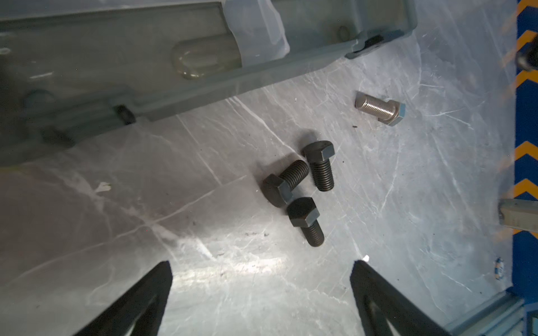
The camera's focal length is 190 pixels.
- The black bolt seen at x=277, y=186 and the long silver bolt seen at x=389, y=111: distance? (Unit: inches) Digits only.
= 6.1
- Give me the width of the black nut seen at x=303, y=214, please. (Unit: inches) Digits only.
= 0.9
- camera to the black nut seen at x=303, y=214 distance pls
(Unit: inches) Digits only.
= 5.9
